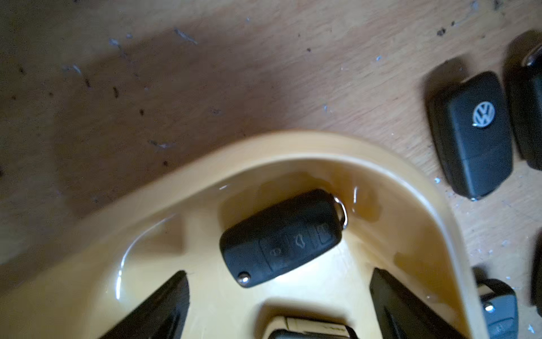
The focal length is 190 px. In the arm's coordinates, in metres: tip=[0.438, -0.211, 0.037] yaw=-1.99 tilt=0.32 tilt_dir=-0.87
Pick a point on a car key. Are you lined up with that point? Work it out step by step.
Car key: pixel (288, 233)
Going straight down, the gripper lands at: (277, 275)
Gap right in the picture ≈ 0.006 m
Gap up in the picture ≈ 0.021 m
Picture right, in the arm's axes = (cos(yaw), sin(yaw)) = (cos(-1.99), sin(-1.99)) = (-0.407, -0.913)
Picture up, in the arm's axes = (-sin(yaw), cos(yaw)) = (0.913, -0.407)
Move = gap right × picture right + gap up × picture up = 0.006 × (-0.407, -0.913) + 0.021 × (0.913, -0.407) = (0.017, -0.014) m
Goal = tip + move = (0.438, -0.211) + (0.017, -0.014) = (0.455, -0.225) m
Distance to move = √(0.017² + (-0.014)²) = 0.022 m
Lined up (within 0.02 m)? 0.022 ≥ 0.02, so no
